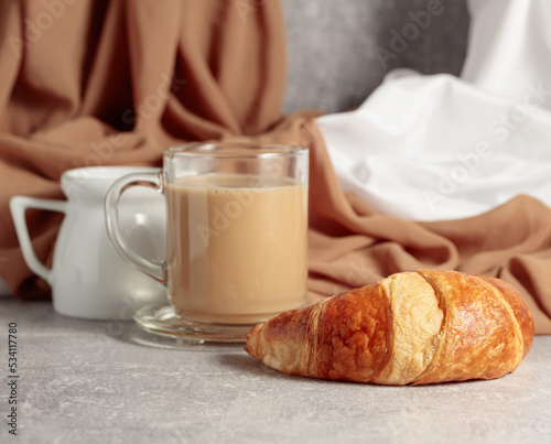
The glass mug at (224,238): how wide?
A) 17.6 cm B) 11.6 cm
B)
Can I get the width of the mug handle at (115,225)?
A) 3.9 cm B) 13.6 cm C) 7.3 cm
A)
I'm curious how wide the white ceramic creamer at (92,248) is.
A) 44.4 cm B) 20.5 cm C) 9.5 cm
C)
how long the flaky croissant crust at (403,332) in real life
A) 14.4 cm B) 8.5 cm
A)
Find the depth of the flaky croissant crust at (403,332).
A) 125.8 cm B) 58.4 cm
B)
